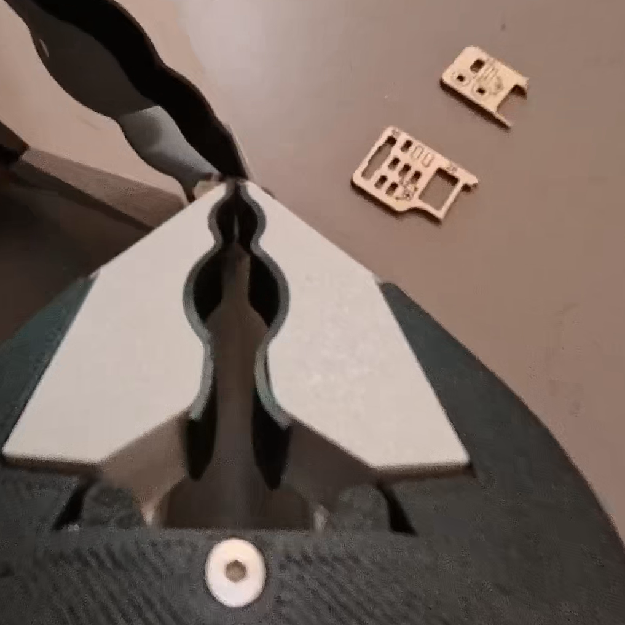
From where this photo was taken, how far away is pixel <135, 23>? ~12.2 cm
Looking at this photo, is pixel <505, 431> farther from the camera than pixel <497, 243>? Write 1 for yes and 0 for no. 0
What distance is pixel <85, 353> from the camera at? ~7.7 cm
Depth to pixel <52, 391>, please. ~7.1 cm
